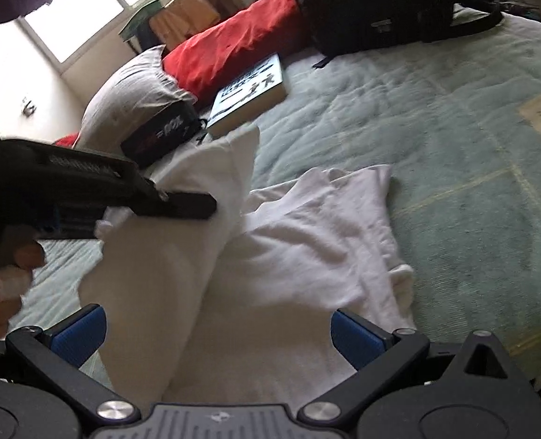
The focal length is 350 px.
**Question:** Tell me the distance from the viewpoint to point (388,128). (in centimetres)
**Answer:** 39.4

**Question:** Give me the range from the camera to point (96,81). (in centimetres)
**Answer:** 242.2

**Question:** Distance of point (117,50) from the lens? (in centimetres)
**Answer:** 228.4

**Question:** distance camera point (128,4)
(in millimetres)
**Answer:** 2126

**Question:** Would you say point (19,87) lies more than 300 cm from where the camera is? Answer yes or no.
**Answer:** No.

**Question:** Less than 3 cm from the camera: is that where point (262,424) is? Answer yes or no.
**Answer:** No.

